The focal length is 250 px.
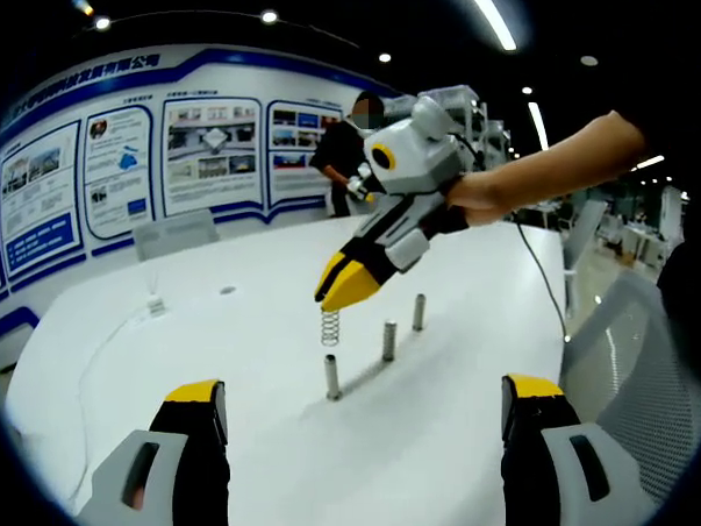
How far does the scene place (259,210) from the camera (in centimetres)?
225.0

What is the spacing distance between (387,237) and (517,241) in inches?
38.74

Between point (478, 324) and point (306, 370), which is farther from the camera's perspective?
point (478, 324)

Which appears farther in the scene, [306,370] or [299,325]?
[299,325]

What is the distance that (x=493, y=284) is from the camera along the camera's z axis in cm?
49.6

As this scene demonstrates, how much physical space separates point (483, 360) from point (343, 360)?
186mm

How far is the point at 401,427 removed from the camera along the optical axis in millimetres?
197

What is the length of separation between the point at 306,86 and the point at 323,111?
1.198 feet

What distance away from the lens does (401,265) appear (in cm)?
18.8

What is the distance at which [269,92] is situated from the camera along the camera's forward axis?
6.300ft

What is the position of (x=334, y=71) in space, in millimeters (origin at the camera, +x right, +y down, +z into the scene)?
(-219, -2305, 2313)

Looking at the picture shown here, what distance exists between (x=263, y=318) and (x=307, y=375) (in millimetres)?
163

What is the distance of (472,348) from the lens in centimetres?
30.1

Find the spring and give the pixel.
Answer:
(328, 327)

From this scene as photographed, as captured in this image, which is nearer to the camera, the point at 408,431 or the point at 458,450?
the point at 458,450

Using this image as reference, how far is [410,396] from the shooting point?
0.235 m

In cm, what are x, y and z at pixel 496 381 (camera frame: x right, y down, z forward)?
(17.6, 14.2, 23.4)

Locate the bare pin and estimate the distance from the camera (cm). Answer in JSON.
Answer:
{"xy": [330, 376], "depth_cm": 22.5}

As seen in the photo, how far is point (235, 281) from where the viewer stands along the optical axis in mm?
556
